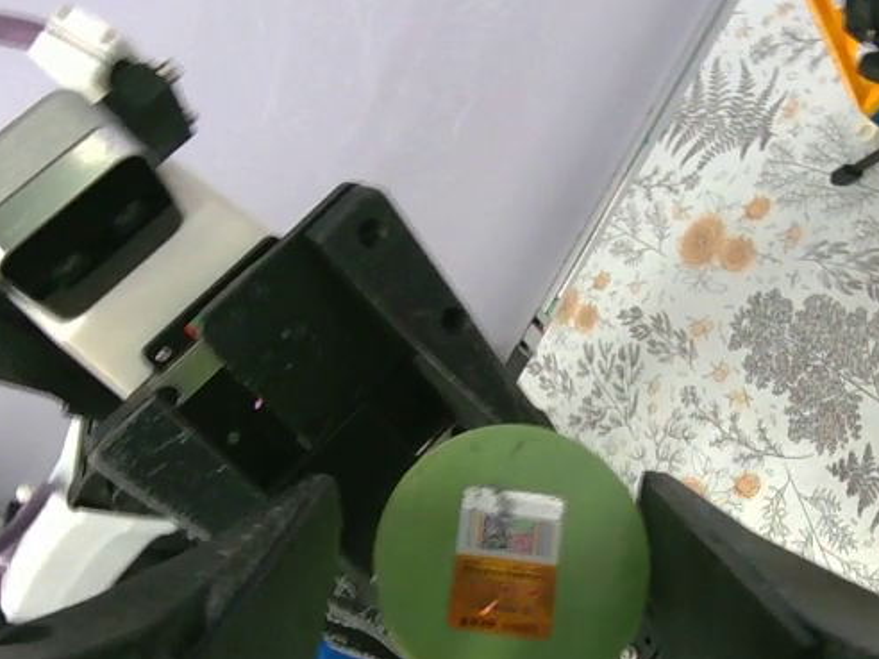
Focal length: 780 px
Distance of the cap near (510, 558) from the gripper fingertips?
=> About 17 mm straight-line.
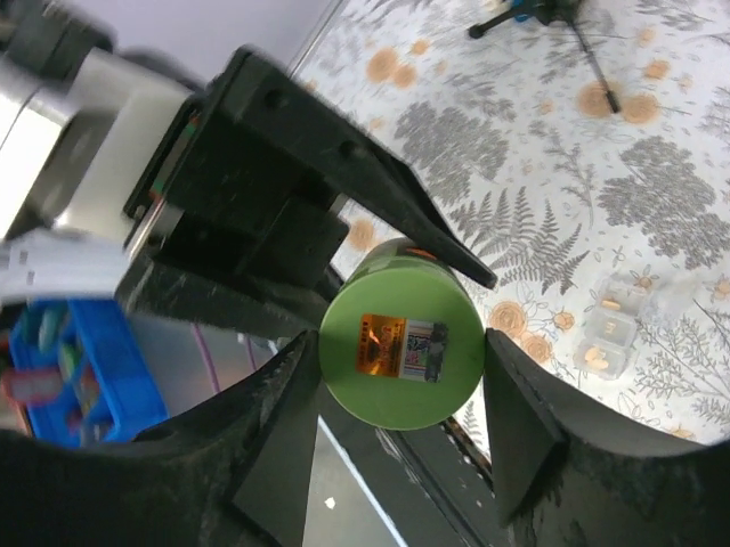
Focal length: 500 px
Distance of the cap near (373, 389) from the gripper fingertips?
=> About 17 mm straight-line.
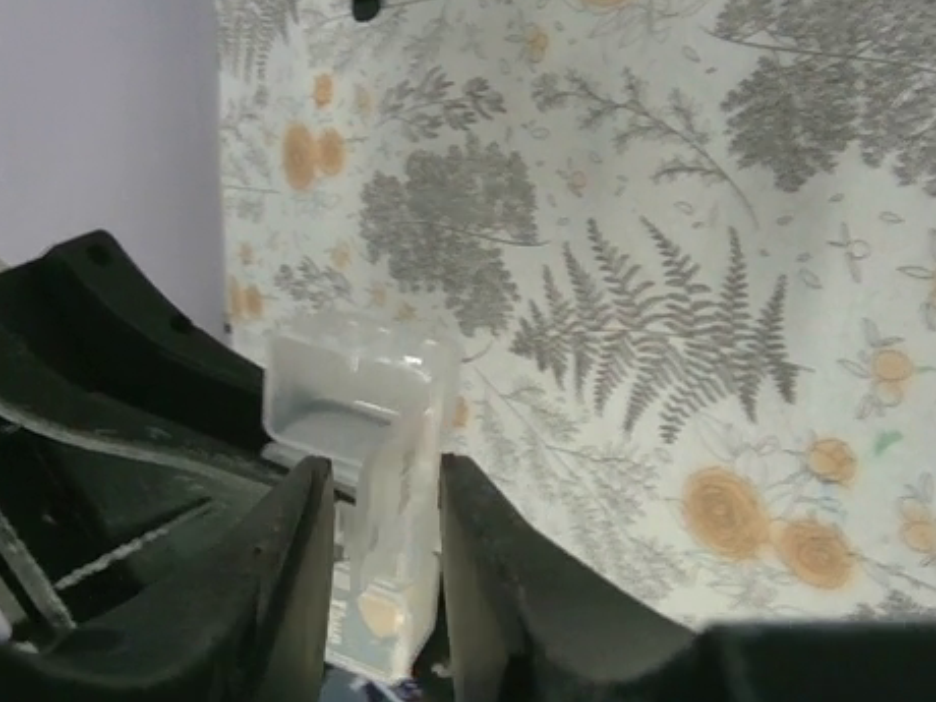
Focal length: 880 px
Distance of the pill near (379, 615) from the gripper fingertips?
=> About 65 mm straight-line.
